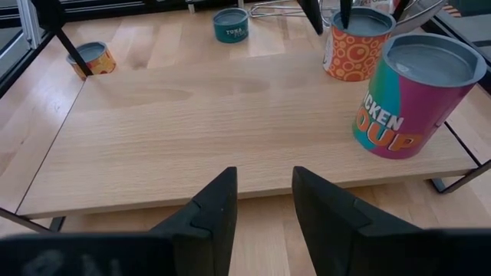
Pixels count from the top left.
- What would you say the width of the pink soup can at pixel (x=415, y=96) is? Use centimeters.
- Just about 6.8 cm.
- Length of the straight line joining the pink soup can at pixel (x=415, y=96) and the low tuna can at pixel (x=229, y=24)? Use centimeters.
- Straight line: 33.6 cm.
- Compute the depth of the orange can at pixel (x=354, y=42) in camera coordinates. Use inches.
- I'd estimate 10.2 in.
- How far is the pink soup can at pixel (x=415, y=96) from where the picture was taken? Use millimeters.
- The camera is 173 mm from the pink soup can at pixel (x=415, y=96).
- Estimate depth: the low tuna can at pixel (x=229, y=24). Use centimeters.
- The depth is 42.6 cm.
